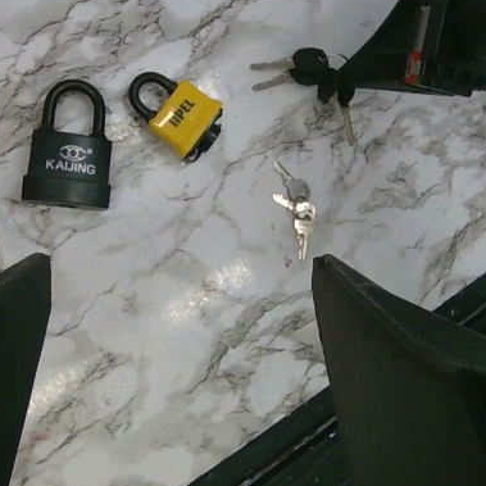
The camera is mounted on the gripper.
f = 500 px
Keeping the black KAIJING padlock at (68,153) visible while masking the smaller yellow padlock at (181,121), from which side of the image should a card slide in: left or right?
right
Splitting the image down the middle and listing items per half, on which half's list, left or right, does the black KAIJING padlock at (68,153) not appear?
right
